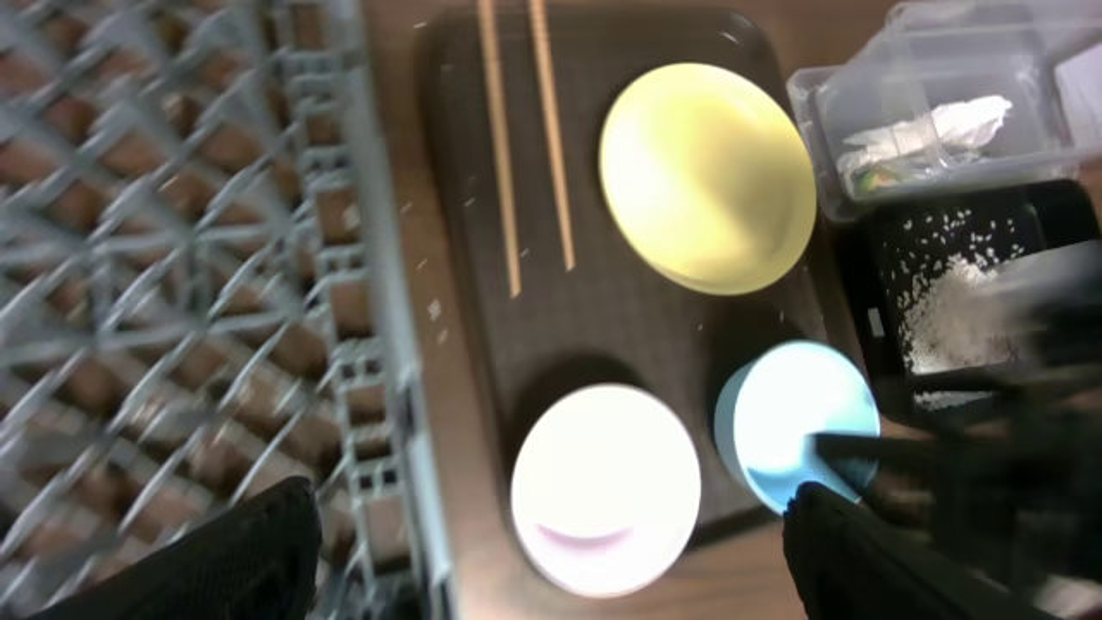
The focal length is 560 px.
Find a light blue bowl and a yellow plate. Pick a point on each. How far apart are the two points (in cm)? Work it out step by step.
Light blue bowl: at (798, 395), depth ≈ 42.6 cm
Yellow plate: at (706, 164), depth ≈ 44.5 cm
Difference across the image ≈ 19.2 cm
Depth difference = 44.5 − 42.6 = 1.9 cm
Straight-line distance = √(difference across the image² + depth difference²) = √(19.2² + 1.9²) = 19.3 cm
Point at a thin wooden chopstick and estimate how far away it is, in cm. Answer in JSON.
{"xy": [544, 68], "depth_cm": 42.1}
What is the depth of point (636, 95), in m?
0.422
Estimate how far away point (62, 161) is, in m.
0.317
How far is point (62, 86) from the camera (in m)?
0.321
